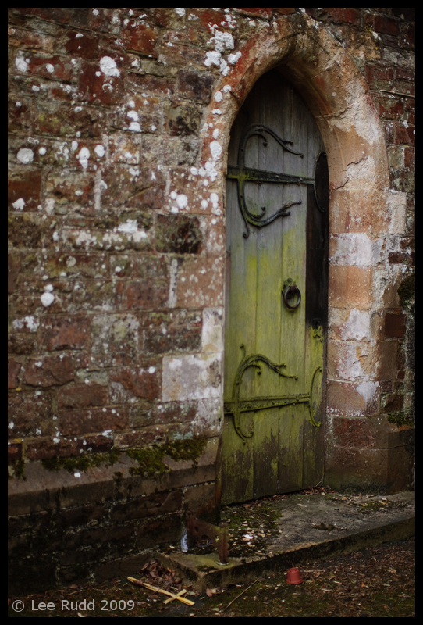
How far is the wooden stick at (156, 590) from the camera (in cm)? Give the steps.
Edges: (127, 579), (193, 604)
Real size ≈ 35.2 cm
Size in the image = sqrt((193 - 127)^2 + (604 - 579)^2) = 71 px
Focal length ≈ 620 px
Depth = focal length * real size / size in the image = 620 * 35.2 / 71 = 307.4 cm
